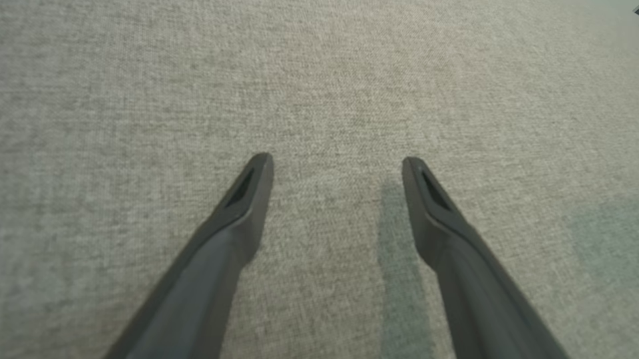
What's the camera's distance to the point at 372,251?
[A] 158mm [B] 92mm
=> [B]
Measure how far the point at 372,251 and the point at 351,76 are from each other.
[A] 66mm [B] 109mm
=> [A]
Estimate the distance that separates the point at 451,153 and the point at 562,232.
[A] 27mm [B] 50mm
=> [B]
Which is further into the scene, the point at 109,241 or the point at 351,76?
[A] the point at 351,76 [B] the point at 109,241
=> [A]
